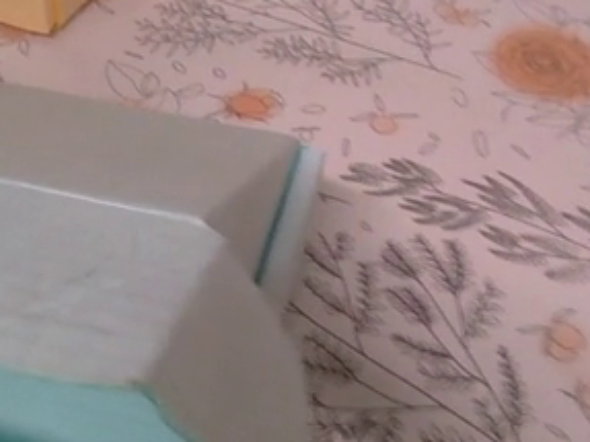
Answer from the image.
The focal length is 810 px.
**The surface at (243, 412) or the surface at (570, 33), farther from camera?**
The surface at (570, 33) is more distant.

**The surface at (272, 334) or the surface at (533, 95), farther from camera?**
The surface at (533, 95) is more distant.

**The surface at (447, 194) or the surface at (58, 27), farther from camera?**
The surface at (58, 27) is more distant.

**At what distance from the camera does the surface at (399, 116) appear in cm?**
About 29.3 centimetres.

**Quick check: how far is the surface at (58, 27) from the surface at (243, 412) in cm?**
About 24.1 centimetres.

